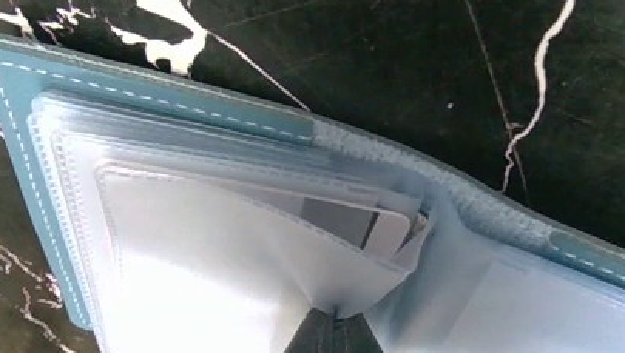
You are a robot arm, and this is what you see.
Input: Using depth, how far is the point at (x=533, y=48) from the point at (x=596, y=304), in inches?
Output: around 2 inches
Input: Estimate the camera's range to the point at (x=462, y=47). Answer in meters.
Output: around 0.10 meters
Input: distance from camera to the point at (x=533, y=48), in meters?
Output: around 0.09 meters
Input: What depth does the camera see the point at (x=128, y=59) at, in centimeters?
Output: around 12 centimeters
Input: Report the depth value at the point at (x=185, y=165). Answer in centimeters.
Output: around 12 centimeters
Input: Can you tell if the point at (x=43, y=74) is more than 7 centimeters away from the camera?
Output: yes
